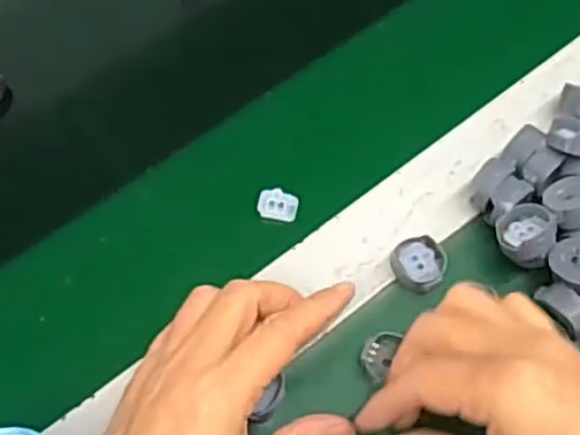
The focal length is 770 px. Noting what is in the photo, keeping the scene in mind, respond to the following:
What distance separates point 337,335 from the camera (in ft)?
1.29

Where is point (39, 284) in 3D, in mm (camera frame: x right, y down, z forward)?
(-136, 36, 419)

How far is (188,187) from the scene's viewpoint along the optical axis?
1.443ft

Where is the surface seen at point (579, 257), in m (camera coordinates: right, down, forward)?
(0.143, 0.020, 0.378)

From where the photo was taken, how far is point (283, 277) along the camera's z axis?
0.40 metres

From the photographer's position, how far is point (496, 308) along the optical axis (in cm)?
32.8

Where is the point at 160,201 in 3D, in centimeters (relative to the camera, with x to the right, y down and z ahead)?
(-7.3, -0.9, 43.7)

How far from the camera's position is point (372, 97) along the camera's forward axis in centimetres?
47.1

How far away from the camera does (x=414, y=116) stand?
466 millimetres

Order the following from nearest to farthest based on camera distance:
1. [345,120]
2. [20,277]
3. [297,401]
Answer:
[297,401] < [20,277] < [345,120]

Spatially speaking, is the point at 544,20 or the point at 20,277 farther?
the point at 544,20

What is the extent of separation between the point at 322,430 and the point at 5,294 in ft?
0.62

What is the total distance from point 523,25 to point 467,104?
76 millimetres

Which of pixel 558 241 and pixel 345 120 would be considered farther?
pixel 345 120

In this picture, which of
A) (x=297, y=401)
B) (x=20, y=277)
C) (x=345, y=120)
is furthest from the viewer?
(x=345, y=120)

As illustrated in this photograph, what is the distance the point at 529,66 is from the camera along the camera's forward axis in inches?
18.72

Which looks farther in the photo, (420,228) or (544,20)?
(544,20)

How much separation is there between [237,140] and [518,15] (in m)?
0.21

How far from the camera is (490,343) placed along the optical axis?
31.1 cm

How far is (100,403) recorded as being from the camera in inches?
14.98

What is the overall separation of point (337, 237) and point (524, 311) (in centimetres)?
11.4

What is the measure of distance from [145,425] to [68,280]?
128 millimetres

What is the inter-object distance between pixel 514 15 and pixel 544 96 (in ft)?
0.25
